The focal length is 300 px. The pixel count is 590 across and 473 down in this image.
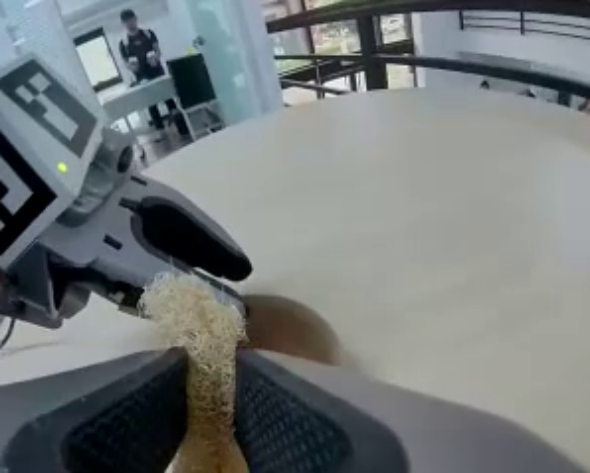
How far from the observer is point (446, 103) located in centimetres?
53.5

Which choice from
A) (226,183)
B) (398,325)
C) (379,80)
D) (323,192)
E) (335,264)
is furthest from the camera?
(379,80)

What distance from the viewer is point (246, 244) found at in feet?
1.139

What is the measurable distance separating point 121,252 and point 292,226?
0.765ft

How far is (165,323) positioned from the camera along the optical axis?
4.36 inches

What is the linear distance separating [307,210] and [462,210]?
6.90 inches

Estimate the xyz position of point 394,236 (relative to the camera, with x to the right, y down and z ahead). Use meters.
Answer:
(0.103, 0.001, 0.316)

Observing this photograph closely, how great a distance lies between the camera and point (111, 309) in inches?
11.60

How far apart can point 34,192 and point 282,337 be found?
0.212 metres

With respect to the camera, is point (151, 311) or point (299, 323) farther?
point (299, 323)

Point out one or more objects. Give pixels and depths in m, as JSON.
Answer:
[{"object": "bowl", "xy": [299, 325], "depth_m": 0.258}, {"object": "scrubber", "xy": [210, 422], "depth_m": 0.105}]

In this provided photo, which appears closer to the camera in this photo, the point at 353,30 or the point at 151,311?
the point at 151,311

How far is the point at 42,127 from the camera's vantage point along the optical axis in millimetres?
96

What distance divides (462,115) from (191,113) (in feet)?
7.989

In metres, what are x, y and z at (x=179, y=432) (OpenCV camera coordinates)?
(-0.041, 0.078, 0.101)

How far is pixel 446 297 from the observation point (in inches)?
9.92

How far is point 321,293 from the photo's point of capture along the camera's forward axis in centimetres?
27.9

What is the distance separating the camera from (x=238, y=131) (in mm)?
627
